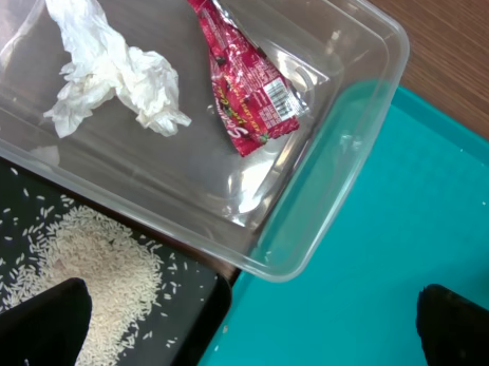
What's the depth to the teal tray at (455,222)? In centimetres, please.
Its depth is about 35.1 centimeters.
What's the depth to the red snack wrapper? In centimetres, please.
Its depth is about 28.5 centimeters.
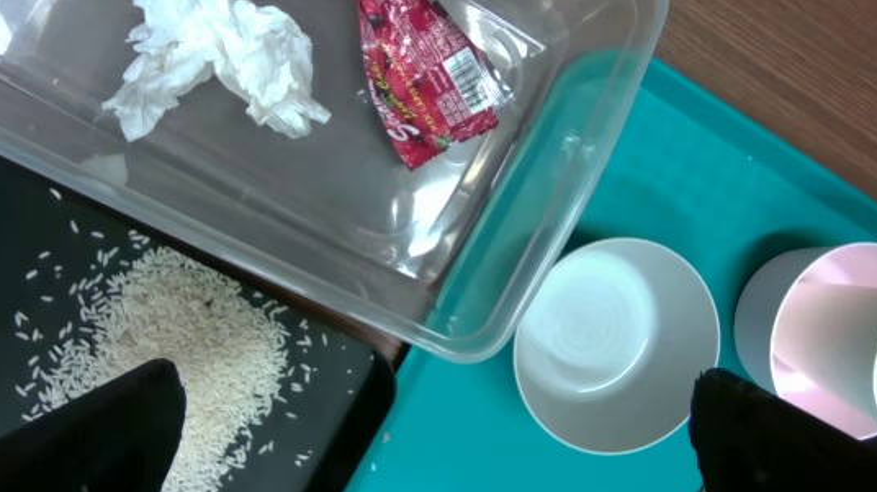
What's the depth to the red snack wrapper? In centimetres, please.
Its depth is about 28.2 centimeters.
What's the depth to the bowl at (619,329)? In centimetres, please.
Its depth is about 33.3 centimeters.
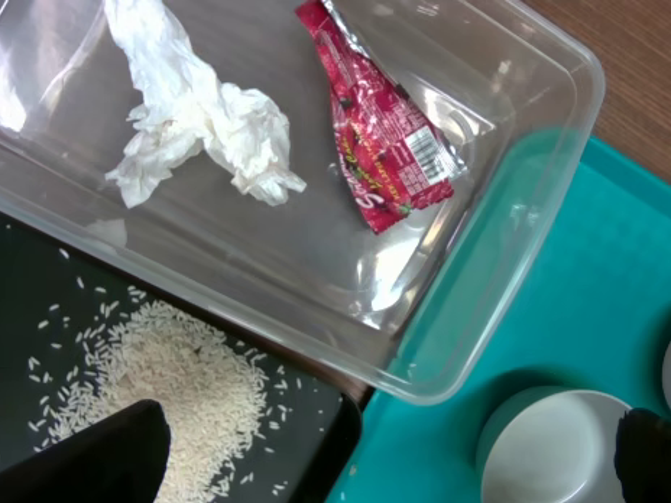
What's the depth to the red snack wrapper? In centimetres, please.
Its depth is about 28.4 centimeters.
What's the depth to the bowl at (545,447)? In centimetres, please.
Its depth is about 33.2 centimeters.
